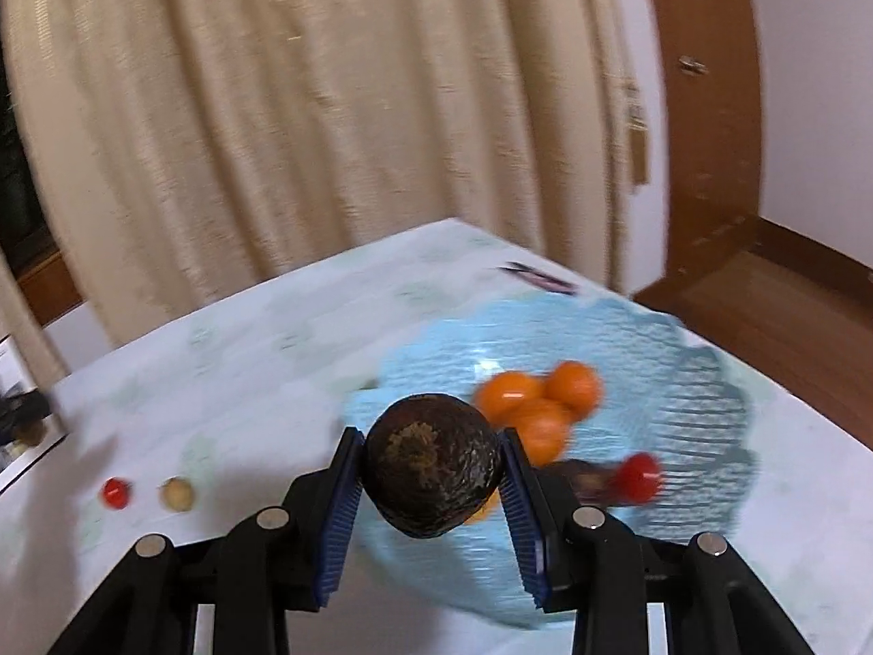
Operator: Which direction, left or right, would the dark rough-skinned avocado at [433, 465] need to go to end up on the other side of the orange at [573, 384] as seen by the camera?
Robot: right
Operator: Between saying the light blue lattice basket at [671, 403] is on the photo's right and saying it is on the photo's left, which is accurate, the second or the first?
Robot: the first
Operator: Which way would a fan aimed from the red tomato at [637, 480] at the dark rough-skinned avocado push the air, right or left as seen by the camera?
Robot: left
Operator: For a time-of-flight sensor at the lens, would the dark rough-skinned avocado or the red tomato at [637, 480] return its echo later? Answer the dark rough-skinned avocado or the red tomato at [637, 480].
Robot: the red tomato
Operator: Of the statements the red tomato at [637, 480] is nearer or the dark rough-skinned avocado is nearer, regarding closeness to the lens, which one is an error?
Robot: the red tomato is nearer
